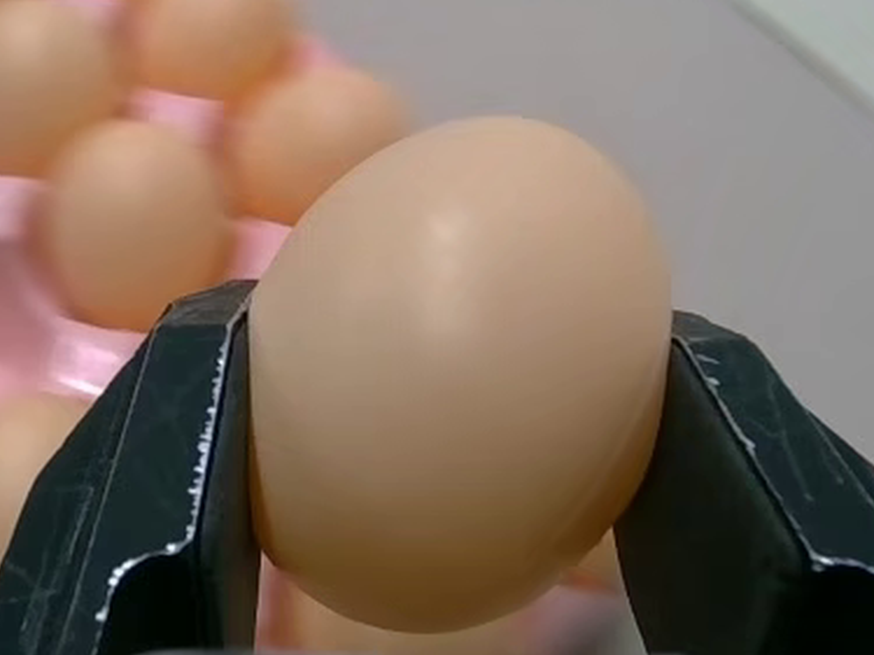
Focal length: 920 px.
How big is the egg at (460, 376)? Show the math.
True size ≈ 4.4 cm
Edges: (460, 122), (460, 628)
Size in pixels = 628 − 122 = 506 px
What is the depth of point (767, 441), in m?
0.067
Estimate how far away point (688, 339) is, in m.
0.079
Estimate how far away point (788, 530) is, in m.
0.062
